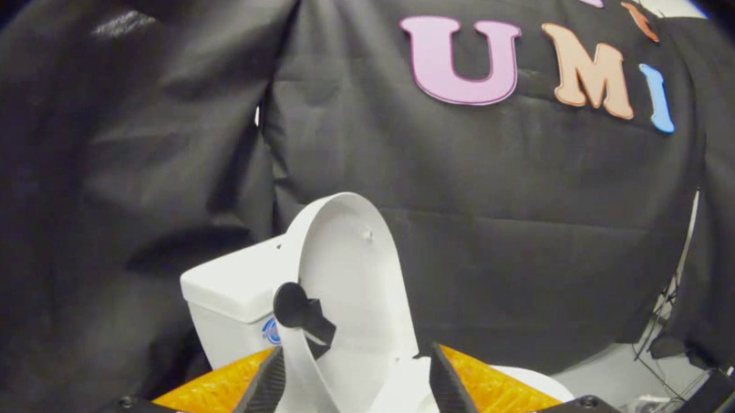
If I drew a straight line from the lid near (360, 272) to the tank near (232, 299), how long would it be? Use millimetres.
265 mm.
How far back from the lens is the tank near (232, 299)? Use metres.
0.267 m.
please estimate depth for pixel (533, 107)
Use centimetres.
65.3 cm.
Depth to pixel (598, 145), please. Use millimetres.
643 mm.
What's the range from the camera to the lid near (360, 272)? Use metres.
0.499 m.
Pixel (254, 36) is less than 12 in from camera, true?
No.
